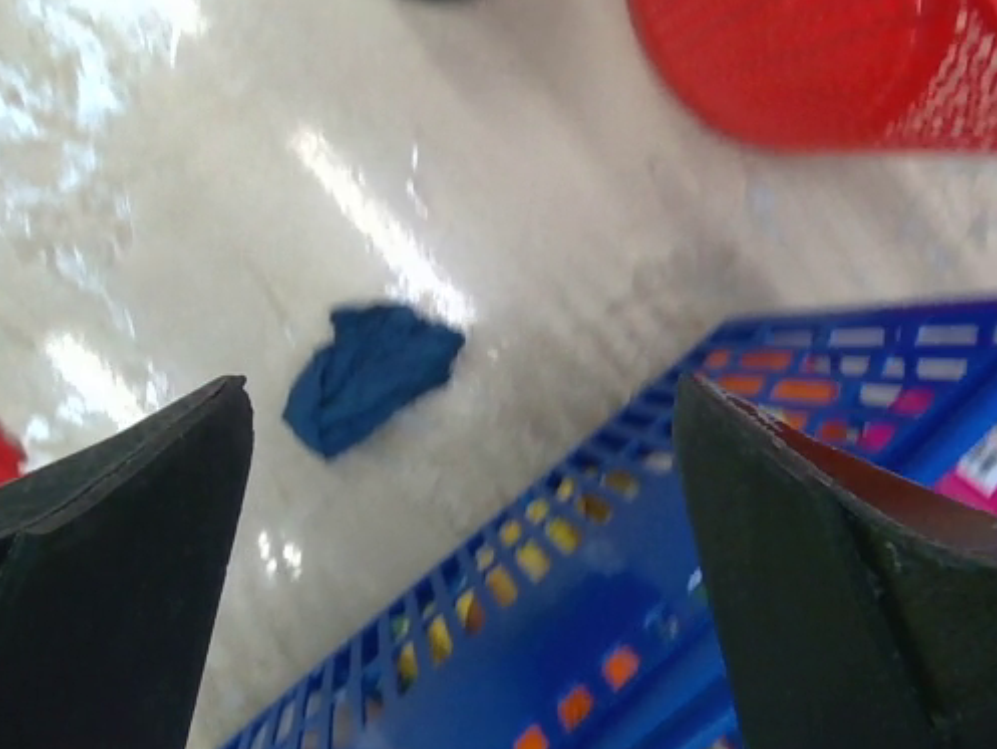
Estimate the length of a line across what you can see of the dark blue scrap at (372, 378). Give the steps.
Actual size: about 7.4 cm
Endpoints: (330, 457), (410, 308)
Size in the image = sqrt((410 - 330)^2 + (457 - 308)^2) = 169 px
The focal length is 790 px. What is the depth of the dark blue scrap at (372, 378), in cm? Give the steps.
Distance = focal length * actual size / size in the image = 790 * 7.4 / 169 = 34.6 cm
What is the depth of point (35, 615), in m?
0.07
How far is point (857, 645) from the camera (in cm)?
8.0
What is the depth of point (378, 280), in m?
0.36
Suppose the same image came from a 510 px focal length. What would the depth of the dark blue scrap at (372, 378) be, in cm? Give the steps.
Distance = focal length * actual size / size in the image = 510 * 7.4 / 169 = 22.3 cm
